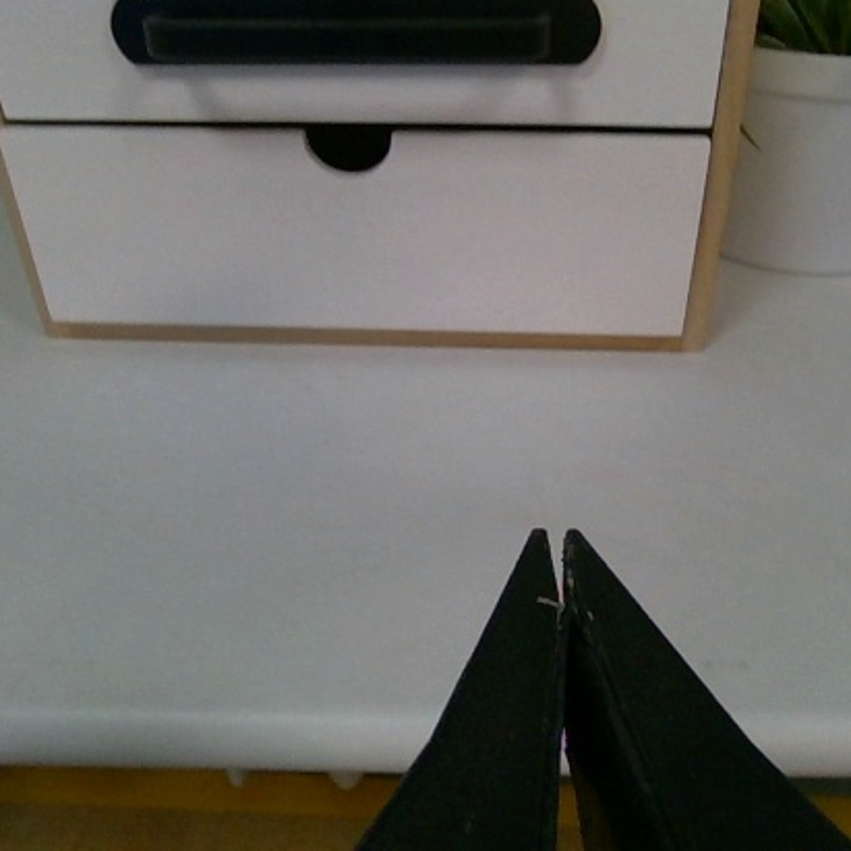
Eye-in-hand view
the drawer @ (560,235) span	32.4 centimetres
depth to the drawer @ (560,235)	38.9 centimetres
